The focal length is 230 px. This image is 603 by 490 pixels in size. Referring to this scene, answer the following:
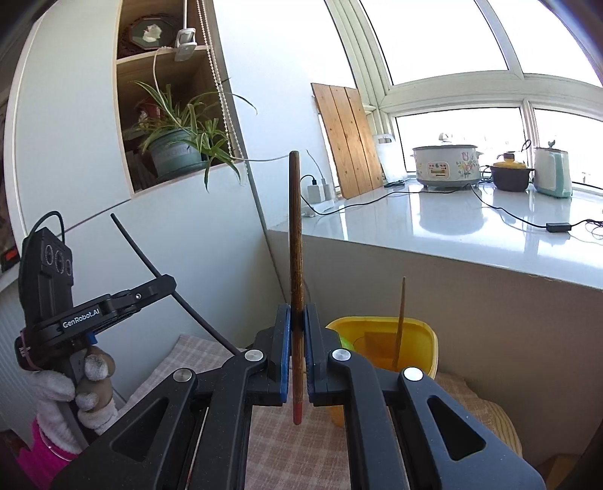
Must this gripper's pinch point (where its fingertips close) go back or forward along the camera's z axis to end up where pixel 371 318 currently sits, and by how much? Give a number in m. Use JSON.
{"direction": "forward", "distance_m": 0.146}

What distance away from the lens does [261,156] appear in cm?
58.5

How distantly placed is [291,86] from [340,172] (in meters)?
0.338

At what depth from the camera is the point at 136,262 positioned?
440 millimetres

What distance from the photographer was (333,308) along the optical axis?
51.9 centimetres

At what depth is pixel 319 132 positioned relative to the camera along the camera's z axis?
0.690m

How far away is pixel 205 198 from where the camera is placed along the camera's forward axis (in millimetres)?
524

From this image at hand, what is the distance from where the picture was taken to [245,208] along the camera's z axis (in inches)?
23.36

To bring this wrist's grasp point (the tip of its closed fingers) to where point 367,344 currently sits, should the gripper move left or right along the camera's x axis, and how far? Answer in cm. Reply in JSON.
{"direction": "right", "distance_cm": 9.4}

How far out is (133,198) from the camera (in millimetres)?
417

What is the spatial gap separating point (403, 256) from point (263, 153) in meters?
0.454

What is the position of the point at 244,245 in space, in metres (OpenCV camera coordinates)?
(-0.140, -0.013, 0.609)

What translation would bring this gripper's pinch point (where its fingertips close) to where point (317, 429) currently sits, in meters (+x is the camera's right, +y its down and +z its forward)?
(0.029, 0.221, 0.133)

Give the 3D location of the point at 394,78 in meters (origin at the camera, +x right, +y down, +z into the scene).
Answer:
(0.444, -0.783, 0.769)

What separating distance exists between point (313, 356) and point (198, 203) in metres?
0.526

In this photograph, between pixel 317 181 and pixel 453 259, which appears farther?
pixel 317 181

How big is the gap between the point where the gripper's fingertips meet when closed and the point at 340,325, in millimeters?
176

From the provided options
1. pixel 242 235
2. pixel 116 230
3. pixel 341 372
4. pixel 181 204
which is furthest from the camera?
pixel 242 235

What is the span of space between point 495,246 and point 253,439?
464 millimetres

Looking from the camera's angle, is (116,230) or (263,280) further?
(263,280)

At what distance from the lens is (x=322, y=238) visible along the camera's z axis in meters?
0.466

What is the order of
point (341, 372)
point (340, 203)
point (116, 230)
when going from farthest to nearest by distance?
point (340, 203), point (116, 230), point (341, 372)

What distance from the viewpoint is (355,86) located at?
86.3 centimetres

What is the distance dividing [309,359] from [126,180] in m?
0.542

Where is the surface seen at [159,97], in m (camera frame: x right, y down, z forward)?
(-0.324, -0.363, 0.386)

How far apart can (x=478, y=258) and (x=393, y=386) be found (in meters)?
0.283

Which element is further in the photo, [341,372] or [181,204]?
[181,204]
